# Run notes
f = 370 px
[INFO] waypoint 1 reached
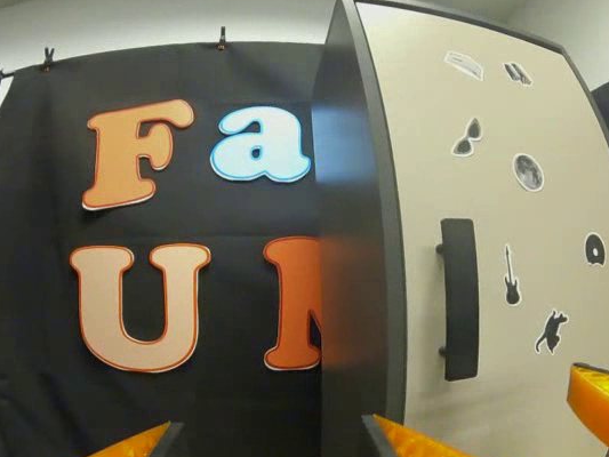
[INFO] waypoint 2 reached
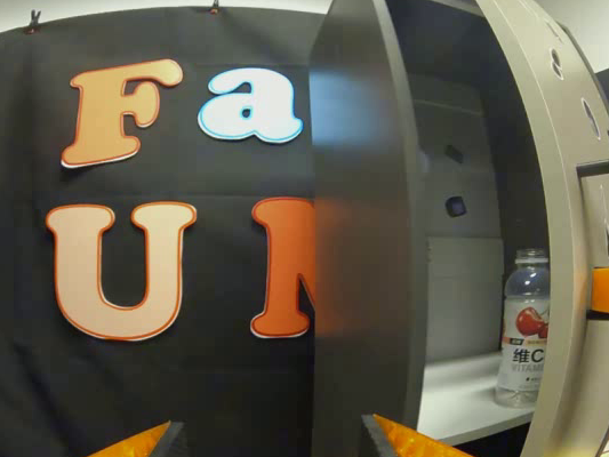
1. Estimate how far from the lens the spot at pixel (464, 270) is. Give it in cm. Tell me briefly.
Around 65 cm.
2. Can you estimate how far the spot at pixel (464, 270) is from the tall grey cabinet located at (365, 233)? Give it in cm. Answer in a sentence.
I get 36 cm.
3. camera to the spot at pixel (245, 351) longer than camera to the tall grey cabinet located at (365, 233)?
Yes
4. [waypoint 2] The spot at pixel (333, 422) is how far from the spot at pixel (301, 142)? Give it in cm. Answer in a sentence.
That's roughly 62 cm.
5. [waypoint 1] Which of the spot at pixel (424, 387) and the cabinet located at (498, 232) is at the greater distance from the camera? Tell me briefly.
The cabinet located at (498, 232), I'd say.
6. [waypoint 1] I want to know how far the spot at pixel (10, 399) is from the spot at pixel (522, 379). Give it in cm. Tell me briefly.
Close to 99 cm.
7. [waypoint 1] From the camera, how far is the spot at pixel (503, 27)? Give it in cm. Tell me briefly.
46 cm.
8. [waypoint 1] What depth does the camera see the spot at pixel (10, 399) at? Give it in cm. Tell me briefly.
Around 56 cm.
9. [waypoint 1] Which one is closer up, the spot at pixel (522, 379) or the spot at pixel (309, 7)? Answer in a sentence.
Pretty sure it's the spot at pixel (522, 379).
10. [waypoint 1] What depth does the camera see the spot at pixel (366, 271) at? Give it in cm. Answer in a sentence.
It's about 38 cm away.
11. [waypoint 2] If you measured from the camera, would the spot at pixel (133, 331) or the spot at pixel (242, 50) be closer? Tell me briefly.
The spot at pixel (133, 331), I think.
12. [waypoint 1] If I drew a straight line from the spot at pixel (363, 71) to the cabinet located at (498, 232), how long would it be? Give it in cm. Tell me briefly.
24 cm
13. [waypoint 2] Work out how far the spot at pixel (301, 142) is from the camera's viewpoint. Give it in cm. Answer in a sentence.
The camera is 78 cm from the spot at pixel (301, 142).
